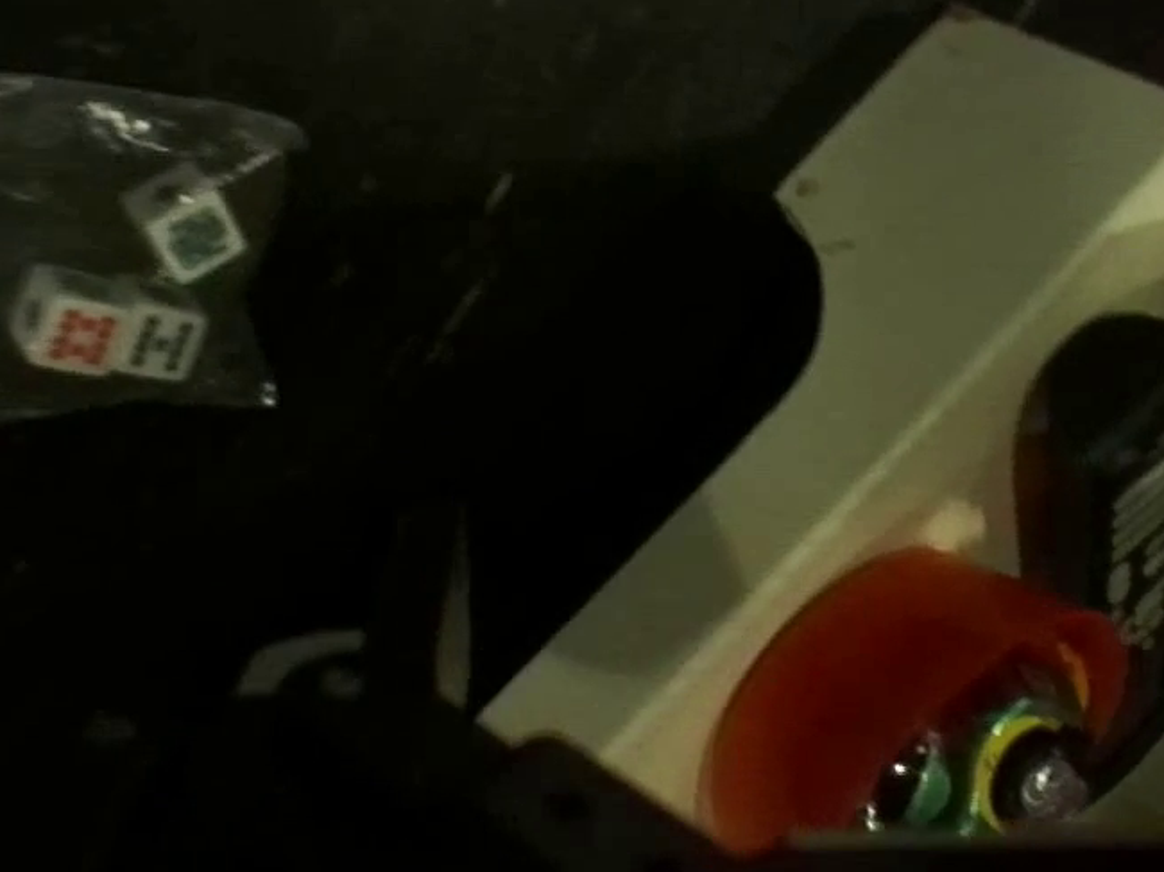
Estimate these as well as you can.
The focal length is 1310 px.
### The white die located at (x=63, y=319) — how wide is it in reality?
2.2 centimeters.

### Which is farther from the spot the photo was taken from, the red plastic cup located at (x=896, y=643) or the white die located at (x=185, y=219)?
The red plastic cup.

